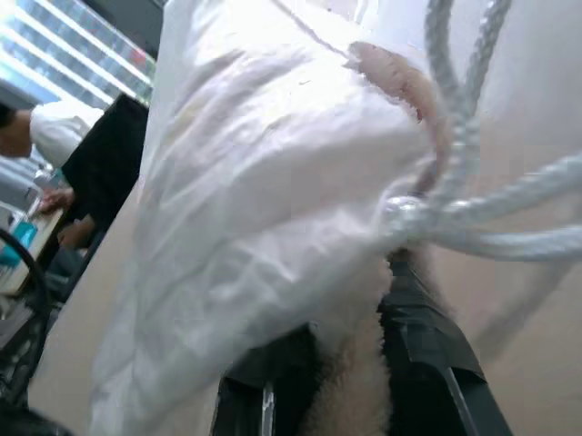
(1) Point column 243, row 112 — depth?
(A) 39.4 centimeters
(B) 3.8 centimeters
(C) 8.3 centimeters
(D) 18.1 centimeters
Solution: C
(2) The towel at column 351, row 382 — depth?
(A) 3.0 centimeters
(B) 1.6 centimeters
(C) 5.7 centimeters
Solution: C
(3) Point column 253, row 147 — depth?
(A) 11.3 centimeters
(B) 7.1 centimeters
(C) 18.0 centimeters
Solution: B
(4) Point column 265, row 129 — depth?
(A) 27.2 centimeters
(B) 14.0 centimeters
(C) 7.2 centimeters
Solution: C
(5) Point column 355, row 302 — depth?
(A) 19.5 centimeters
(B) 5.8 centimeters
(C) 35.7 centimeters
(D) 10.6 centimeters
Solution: B
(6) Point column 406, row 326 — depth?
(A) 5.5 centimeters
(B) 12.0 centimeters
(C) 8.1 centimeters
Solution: A
